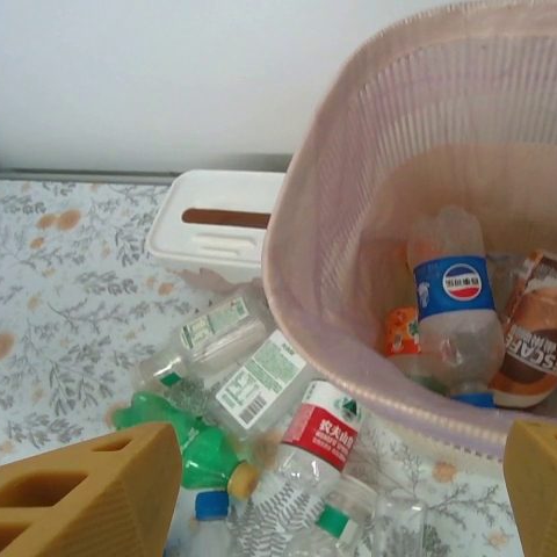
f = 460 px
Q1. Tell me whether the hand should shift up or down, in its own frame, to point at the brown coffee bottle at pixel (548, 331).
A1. Down

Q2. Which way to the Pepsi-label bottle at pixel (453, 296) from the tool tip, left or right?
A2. Right

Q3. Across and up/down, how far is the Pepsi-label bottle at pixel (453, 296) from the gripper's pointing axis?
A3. Right: 7.7 centimetres and down: 7.9 centimetres

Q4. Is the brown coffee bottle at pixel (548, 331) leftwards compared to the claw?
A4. No

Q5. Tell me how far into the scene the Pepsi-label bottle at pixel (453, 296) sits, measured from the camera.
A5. About 31.5 centimetres

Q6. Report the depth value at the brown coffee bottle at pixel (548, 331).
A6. About 30.1 centimetres

